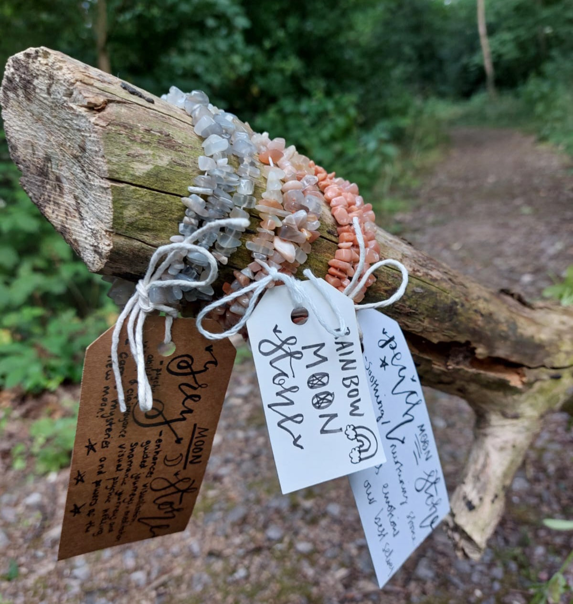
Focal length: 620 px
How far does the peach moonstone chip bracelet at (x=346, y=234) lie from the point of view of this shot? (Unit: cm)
19.3 cm
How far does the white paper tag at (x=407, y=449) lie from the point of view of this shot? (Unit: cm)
23.0 cm
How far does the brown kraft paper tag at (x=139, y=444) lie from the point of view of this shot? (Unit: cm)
19.2 cm
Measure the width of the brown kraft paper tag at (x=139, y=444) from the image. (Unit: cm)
4.3 cm
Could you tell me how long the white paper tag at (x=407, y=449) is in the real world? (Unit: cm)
9.6 cm
